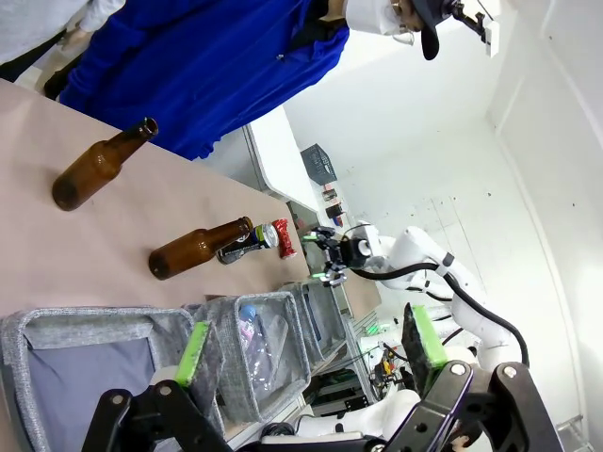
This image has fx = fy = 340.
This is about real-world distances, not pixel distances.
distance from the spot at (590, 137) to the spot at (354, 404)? 2.52 m.
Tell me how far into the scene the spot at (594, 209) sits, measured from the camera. 2.04 m.
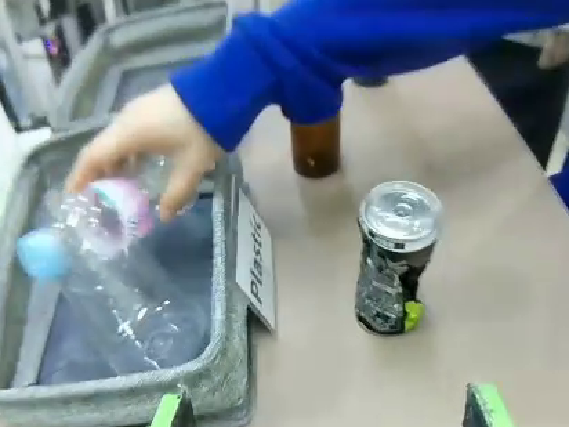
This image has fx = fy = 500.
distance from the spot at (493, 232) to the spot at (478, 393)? 0.39 m.
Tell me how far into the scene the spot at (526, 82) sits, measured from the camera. 0.78 m.
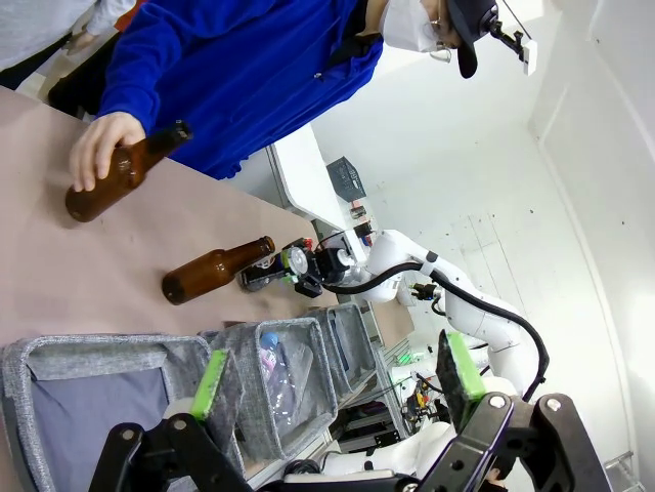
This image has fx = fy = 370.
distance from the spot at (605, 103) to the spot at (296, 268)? 2.56 m.
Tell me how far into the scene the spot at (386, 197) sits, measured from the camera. 3.74 m.
